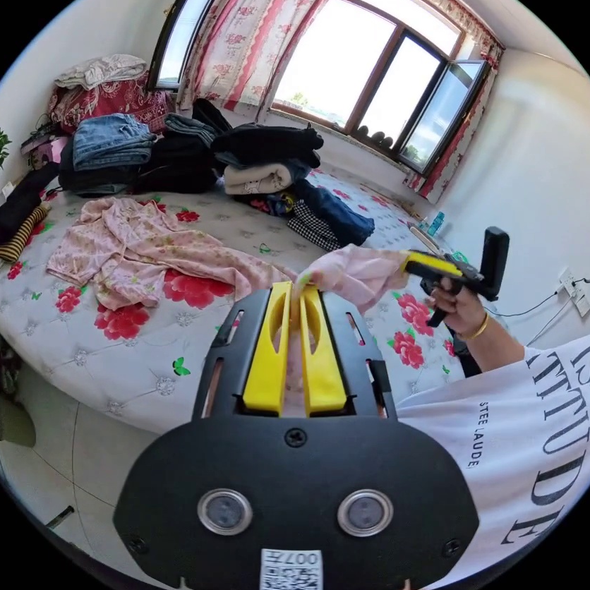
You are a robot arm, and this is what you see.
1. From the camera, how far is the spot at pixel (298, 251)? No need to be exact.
Maybe 71 centimeters.
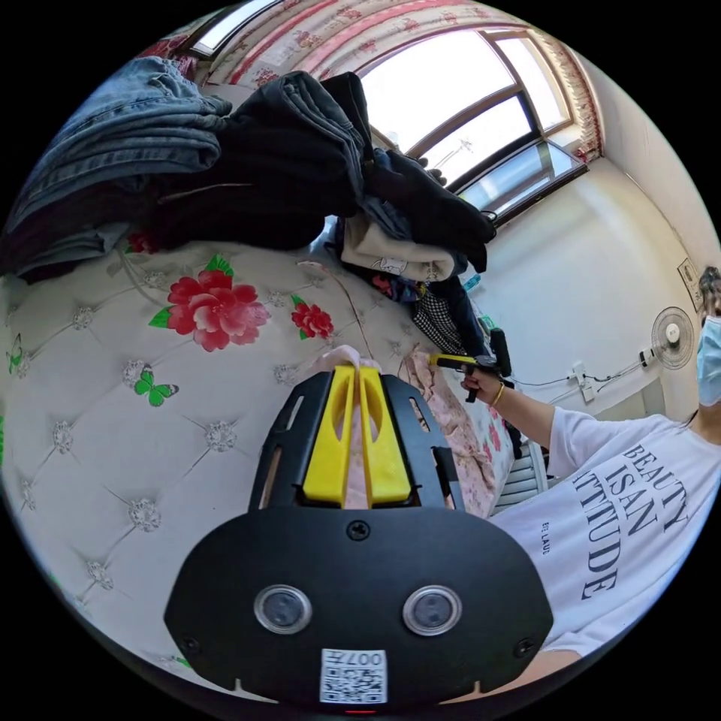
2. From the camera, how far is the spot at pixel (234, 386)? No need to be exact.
Maybe 24 centimeters.
